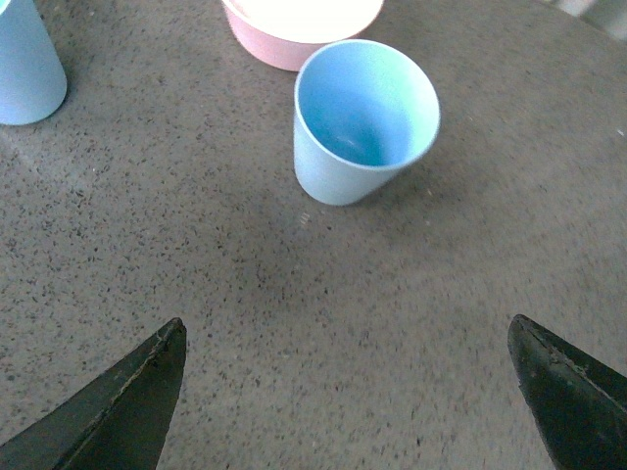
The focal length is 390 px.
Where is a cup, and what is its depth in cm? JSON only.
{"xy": [366, 117], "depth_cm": 24.8}
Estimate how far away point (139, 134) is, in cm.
25.6
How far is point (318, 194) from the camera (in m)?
0.250
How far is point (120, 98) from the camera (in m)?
0.261
